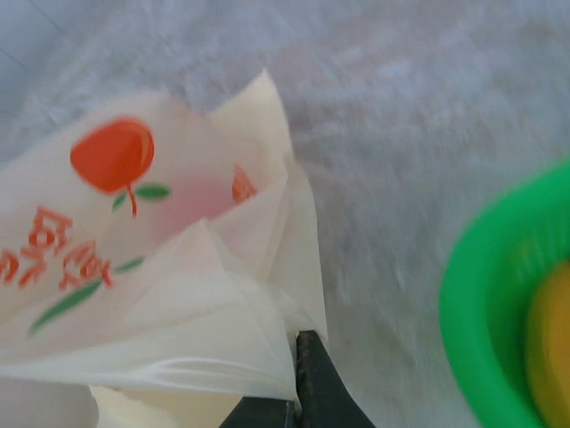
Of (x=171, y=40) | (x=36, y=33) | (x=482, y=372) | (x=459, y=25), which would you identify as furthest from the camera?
(x=36, y=33)

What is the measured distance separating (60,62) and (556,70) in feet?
1.943

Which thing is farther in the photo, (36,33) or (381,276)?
(36,33)

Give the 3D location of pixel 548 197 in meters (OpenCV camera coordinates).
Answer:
(0.111, -0.007, 0.147)

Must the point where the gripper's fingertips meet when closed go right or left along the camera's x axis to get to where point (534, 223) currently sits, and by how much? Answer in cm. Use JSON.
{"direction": "right", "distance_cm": 10.8}

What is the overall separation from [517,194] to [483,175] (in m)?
0.117

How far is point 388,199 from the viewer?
0.885 feet

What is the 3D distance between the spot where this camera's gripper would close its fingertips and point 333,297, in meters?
0.162

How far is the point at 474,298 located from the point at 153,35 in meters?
0.482

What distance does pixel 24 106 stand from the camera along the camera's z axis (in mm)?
474

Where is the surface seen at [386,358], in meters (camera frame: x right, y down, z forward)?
(0.064, 0.094, 0.227)

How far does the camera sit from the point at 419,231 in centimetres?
25.3

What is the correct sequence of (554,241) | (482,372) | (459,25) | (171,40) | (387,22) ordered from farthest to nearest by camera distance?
(171,40)
(387,22)
(459,25)
(554,241)
(482,372)

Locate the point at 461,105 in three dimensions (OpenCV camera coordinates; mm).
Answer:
(142, -89, 284)

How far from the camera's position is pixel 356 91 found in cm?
32.0

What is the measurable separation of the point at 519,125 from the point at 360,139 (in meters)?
0.120

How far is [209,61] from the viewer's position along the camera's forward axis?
39.7 cm

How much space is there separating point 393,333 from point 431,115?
17.8 centimetres

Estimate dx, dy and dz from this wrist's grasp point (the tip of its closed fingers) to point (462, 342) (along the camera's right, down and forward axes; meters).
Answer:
(0.066, 0.015, 0.040)

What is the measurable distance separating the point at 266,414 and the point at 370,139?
270 mm

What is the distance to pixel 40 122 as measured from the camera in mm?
448

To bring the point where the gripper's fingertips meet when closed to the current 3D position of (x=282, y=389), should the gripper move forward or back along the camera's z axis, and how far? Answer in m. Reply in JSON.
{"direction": "back", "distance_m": 0.033}

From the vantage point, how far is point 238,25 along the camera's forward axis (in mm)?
409

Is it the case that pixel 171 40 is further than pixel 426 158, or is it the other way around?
pixel 171 40

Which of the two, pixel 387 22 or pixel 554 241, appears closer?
pixel 554 241

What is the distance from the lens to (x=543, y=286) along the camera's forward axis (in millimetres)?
193

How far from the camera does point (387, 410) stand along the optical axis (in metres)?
0.215
